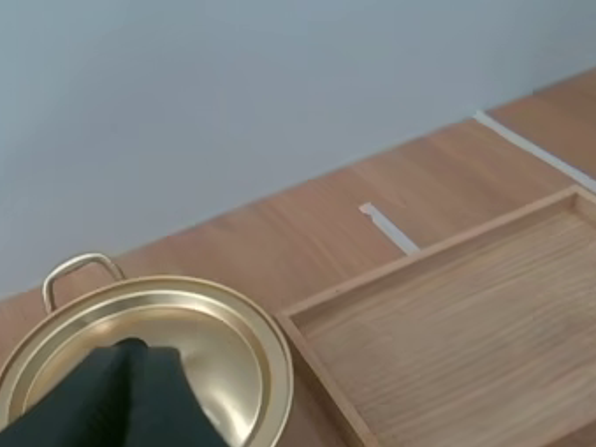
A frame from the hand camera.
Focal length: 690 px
What depth does the camera see the spot at pixel (122, 256) at? (Unit: centimetres) Tell me briefly.
Approximately 55.6 centimetres.
Would you say the spot at pixel (113, 39) lies more than 100 centimetres from where the camera is?
No
Range to the spot at pixel (190, 257)? (Unit: centimetres) Answer in a sentence.
It's 55.1 centimetres away.
Determine whether the spot at pixel (220, 109) is positioned at a distance of less than 90 centimetres from the camera.
Yes
